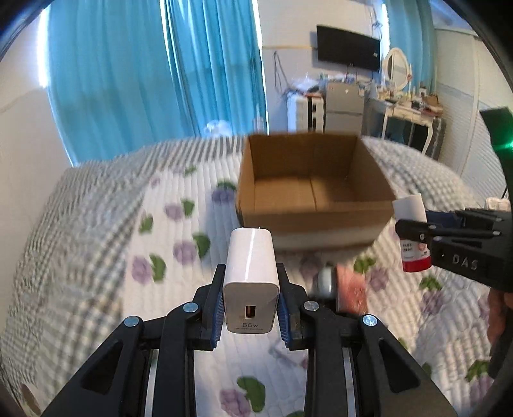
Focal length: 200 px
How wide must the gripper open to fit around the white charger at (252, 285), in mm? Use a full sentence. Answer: To grasp the white charger at (252, 285), the gripper must open about 25 millimeters.
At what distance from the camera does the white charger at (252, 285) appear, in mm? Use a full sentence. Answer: Along the camera's viewing axis, the white charger at (252, 285) is 85 millimeters out.
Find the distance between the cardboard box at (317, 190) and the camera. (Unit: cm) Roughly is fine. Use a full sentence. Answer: The cardboard box at (317, 190) is at a depth of 37 centimeters.
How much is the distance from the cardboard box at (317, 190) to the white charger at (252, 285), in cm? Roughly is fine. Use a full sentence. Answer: In the real scene, the cardboard box at (317, 190) and the white charger at (252, 285) are separated by 33 centimeters, point to point.
